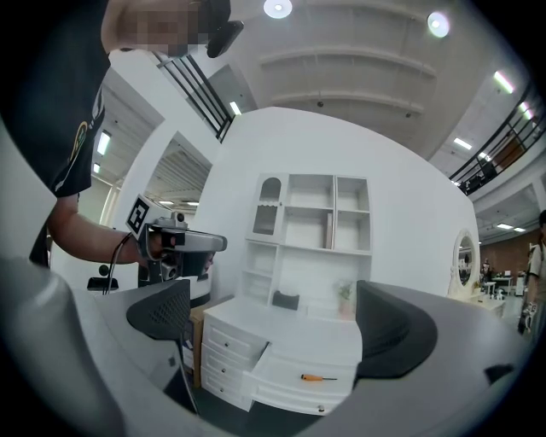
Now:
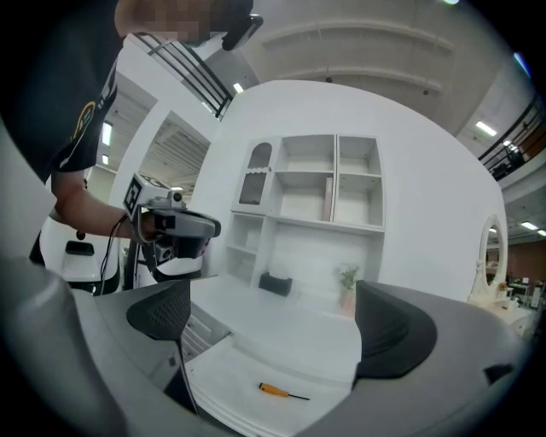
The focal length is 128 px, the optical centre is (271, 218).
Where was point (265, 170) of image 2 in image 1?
[276, 204]
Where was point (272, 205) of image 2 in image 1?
[282, 234]
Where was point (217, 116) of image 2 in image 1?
[217, 137]
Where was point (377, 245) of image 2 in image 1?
[366, 265]
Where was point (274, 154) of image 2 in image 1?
[283, 189]
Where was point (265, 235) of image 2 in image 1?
[278, 261]
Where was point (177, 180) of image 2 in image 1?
[168, 194]
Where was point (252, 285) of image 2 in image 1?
[268, 303]
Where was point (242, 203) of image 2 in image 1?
[256, 232]
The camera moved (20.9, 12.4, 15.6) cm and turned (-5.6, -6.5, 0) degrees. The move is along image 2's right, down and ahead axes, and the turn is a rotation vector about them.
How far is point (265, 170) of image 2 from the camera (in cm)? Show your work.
Match in image 1: (276, 204)
Lens distortion: small
Without the rotation = (276, 204) rotated by (5.6, 6.5, 0) degrees = (291, 191)
Shift in x = 291 − 265 = 26 px
Pixels from centre = 291 − 271 = 20 px
Depth = (focal length × move right − pixels from centre × move ahead) ÷ shift = (128 × 20.9 − 20 × 15.6) ÷ 26 = (2675.2 − 312) ÷ 26 = 2363.2 ÷ 26 = 90.9 cm
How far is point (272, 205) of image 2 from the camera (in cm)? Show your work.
Match in image 1: (282, 234)
Lens distortion: small
Without the rotation = (282, 234) rotated by (5.6, 6.5, 0) degrees = (297, 222)
Shift in x = 297 − 272 = 25 px
Pixels from centre = 297 − 271 = 26 px
Depth = (focal length × move right − pixels from centre × move ahead) ÷ shift = (128 × 20.9 − 26 × 15.6) ÷ 25 = (2675.2 − 405.6) ÷ 25 = 2269.6 ÷ 25 = 90.8 cm
